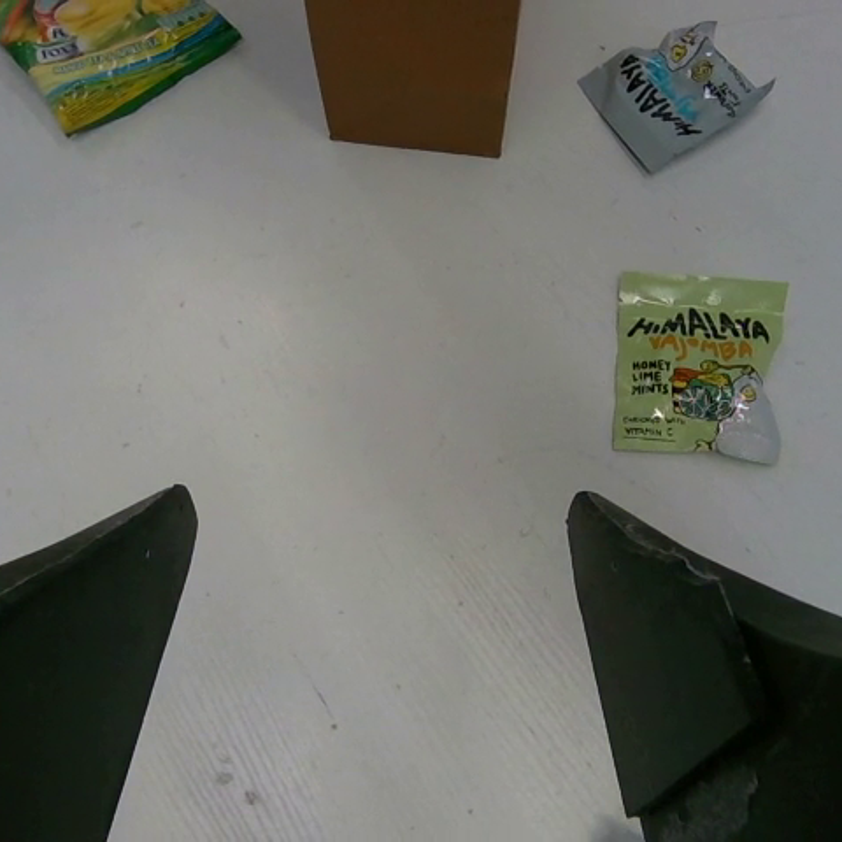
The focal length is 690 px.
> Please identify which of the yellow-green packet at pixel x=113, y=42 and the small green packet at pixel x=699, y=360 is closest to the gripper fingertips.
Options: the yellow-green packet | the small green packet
the small green packet
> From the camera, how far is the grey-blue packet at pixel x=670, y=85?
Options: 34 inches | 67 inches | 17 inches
17 inches
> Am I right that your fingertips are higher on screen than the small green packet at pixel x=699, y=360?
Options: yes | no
no
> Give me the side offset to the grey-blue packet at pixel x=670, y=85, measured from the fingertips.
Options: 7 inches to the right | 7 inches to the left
7 inches to the right
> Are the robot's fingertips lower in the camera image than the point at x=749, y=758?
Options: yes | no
no
